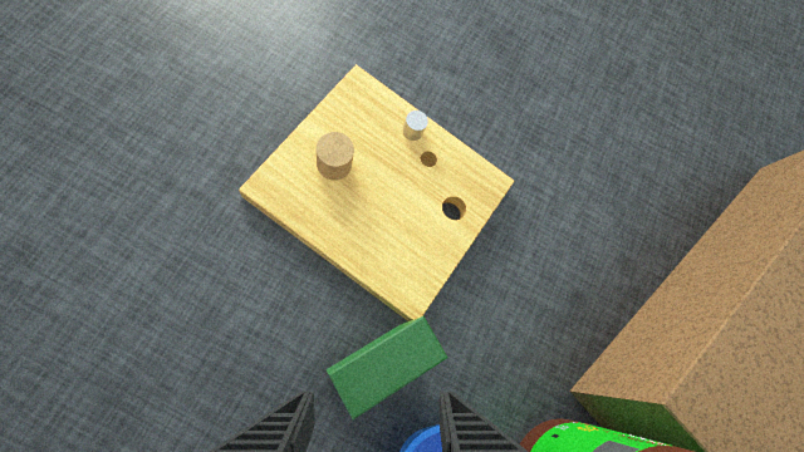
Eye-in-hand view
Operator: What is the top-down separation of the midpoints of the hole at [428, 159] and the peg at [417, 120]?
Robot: 0.8 inches
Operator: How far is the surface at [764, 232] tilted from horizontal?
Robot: 90°
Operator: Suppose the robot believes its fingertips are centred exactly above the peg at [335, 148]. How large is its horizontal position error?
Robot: 4.8 inches
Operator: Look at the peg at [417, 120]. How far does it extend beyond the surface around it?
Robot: 0.5 inches
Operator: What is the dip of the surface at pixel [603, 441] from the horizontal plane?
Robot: 90°
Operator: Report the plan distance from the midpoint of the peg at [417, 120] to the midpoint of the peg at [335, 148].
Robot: 2.0 inches
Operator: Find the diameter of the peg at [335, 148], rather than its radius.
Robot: 0.8 inches
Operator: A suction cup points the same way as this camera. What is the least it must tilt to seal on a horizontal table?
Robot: 19°
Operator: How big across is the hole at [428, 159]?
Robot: 0.4 inches
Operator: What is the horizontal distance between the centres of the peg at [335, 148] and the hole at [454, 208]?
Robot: 2.9 inches
